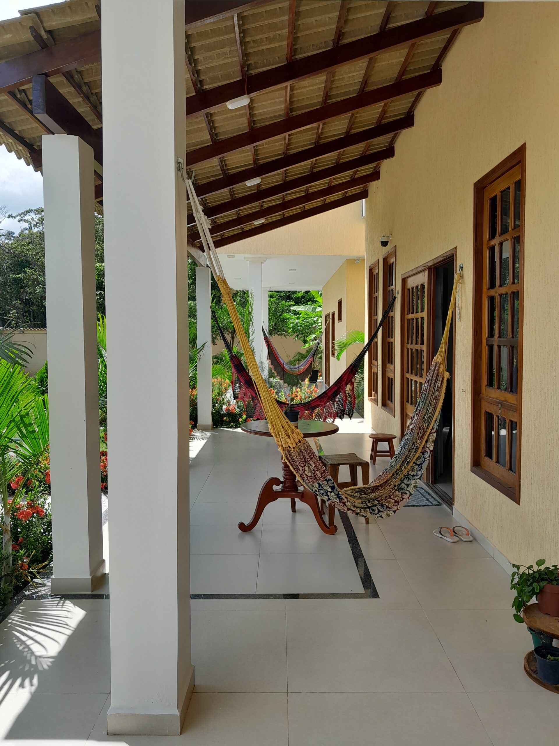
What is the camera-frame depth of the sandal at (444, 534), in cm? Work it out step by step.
Edges: (435, 529), (459, 540)
Physical size parallel to the image plane ≈ 19.2 cm
Size in pixels = √((459 − 435)² + (540 − 529)²) = 26 px
Focal length ≈ 580 px
Depth = focal length × physical size ÷ size in pixels = 580 × 19.2 ÷ 26 = 428.3 cm
